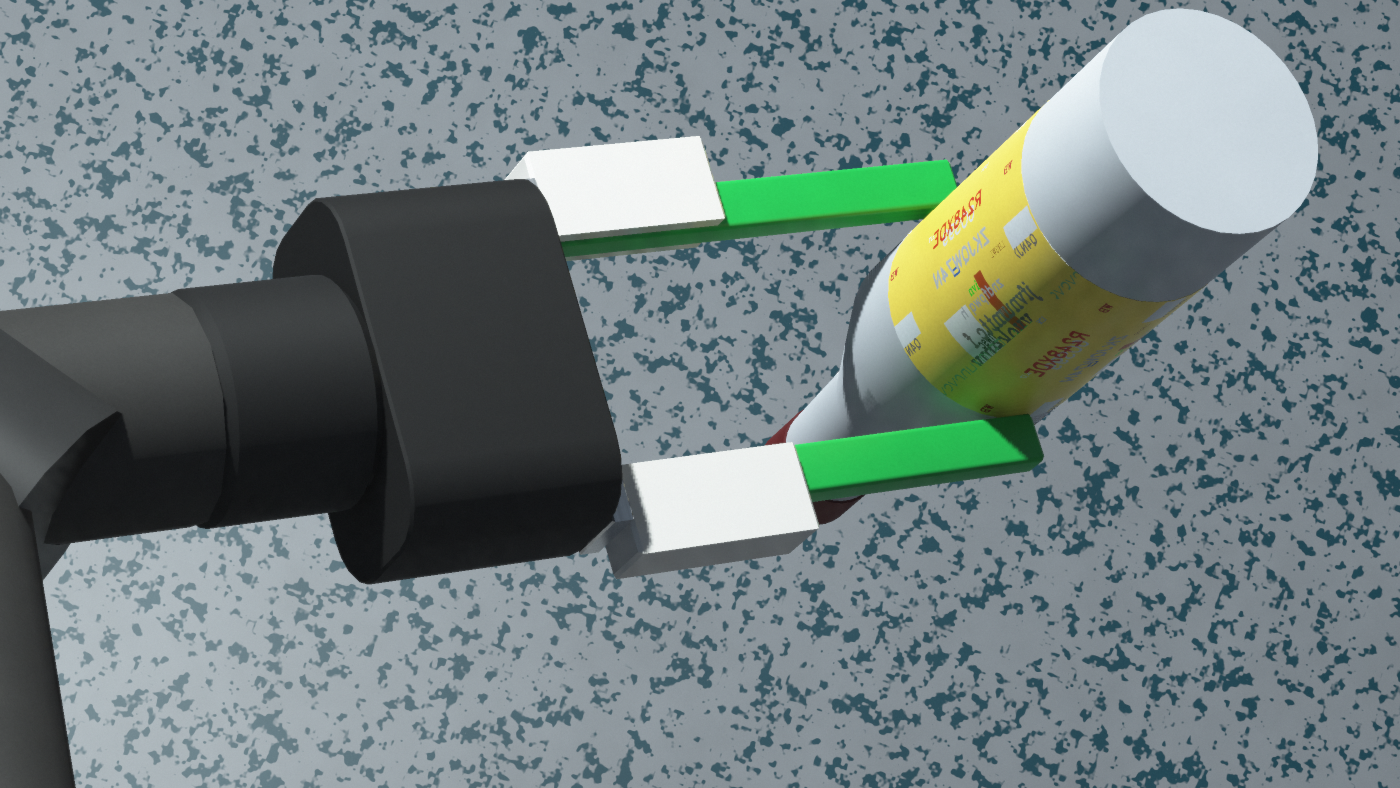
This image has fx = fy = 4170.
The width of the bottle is 2.3 in.
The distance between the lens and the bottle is 39.7 in.
